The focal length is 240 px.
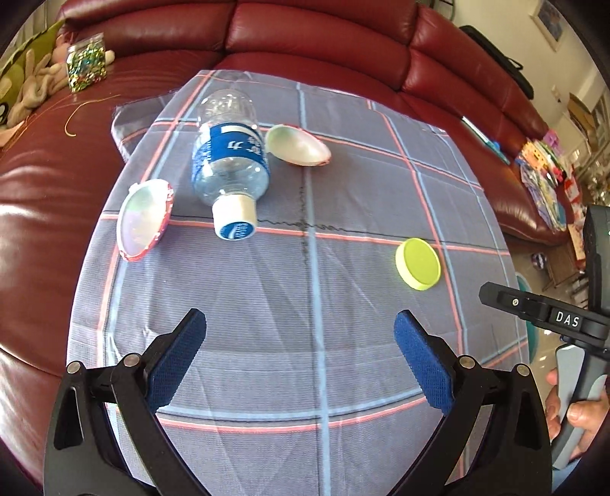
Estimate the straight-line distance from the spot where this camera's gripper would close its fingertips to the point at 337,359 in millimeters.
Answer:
72

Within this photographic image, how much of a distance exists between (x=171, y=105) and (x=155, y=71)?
0.317m

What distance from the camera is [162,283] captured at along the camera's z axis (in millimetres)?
161

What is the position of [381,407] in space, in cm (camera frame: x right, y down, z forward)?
(7.0, 13.3, 15.5)

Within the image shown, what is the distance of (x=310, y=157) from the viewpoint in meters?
0.246

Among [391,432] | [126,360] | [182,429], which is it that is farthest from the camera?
[391,432]

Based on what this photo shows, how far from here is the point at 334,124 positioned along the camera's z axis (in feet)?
1.039

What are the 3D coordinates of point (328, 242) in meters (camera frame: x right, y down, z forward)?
(0.028, -0.006, 0.216)

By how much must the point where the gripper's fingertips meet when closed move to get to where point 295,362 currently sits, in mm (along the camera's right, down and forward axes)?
(-2, 50, 30)

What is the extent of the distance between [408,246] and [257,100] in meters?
0.299

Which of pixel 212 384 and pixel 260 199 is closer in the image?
pixel 212 384

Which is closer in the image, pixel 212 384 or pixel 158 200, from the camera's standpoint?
pixel 212 384

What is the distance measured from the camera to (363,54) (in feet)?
2.094

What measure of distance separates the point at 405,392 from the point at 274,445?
0.120 meters

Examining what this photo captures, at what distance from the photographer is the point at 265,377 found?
150mm

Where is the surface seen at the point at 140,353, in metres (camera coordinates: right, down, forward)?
(-0.116, 0.077, 0.132)

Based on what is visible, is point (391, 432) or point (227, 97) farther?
point (227, 97)

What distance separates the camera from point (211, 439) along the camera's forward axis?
0.385 feet

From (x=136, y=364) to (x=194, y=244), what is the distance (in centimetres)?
13.3

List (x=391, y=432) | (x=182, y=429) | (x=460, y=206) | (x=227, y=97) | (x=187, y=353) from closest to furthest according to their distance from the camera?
(x=187, y=353) < (x=182, y=429) < (x=391, y=432) < (x=227, y=97) < (x=460, y=206)

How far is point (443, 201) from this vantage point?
301 millimetres

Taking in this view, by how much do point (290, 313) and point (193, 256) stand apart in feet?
0.296

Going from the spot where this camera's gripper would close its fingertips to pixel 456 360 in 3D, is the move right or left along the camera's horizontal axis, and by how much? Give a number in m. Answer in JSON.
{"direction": "right", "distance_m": 0.058}

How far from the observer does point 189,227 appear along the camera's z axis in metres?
0.189

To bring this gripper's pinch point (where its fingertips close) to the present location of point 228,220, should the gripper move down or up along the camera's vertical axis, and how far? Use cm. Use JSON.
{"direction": "up", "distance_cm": 5.3}

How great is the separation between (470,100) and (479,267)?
1.100 metres

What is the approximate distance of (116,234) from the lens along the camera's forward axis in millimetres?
166
